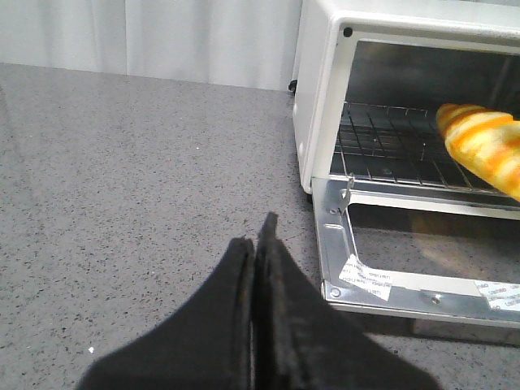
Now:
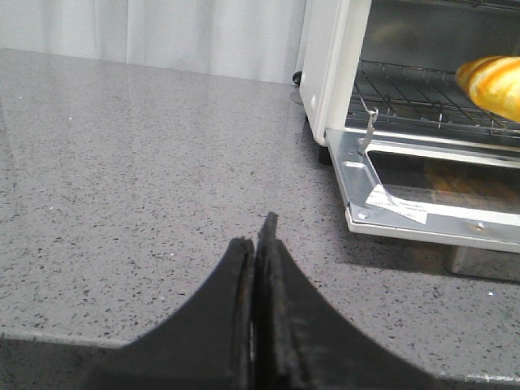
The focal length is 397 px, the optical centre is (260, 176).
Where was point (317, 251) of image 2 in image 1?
hidden
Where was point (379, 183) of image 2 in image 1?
[353, 250]
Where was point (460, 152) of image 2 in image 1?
[434, 200]
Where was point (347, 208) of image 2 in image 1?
[322, 284]
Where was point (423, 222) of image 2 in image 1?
[386, 298]
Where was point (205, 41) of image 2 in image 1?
[203, 51]
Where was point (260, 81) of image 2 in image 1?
[258, 89]
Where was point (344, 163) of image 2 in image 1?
[324, 226]
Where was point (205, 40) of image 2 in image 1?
[202, 50]
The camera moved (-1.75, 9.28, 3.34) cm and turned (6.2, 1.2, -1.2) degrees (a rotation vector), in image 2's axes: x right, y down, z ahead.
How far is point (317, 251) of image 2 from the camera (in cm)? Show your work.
Same point in image 1: hidden, so can't triangulate
Estimated depth ≈ 26.8 cm
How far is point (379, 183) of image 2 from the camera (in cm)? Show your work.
Same point in image 1: (353, 250)
Lens distortion: small
With the camera's turn undone = (353, 250) rotated by (-6.2, -1.2, 1.2) degrees = (345, 297)
Disparity in y = 297 − 183 = 114 px
Pixels from centre = 297 − 176 = 121 px
Depth = (focal length × move down − pixels from centre × move ahead) / disparity = (397 × 9.28 − 121 × 3.34) / 114 = (3684.16 − 404.14) / 114 = 3280.02 / 114 = 28.8 cm
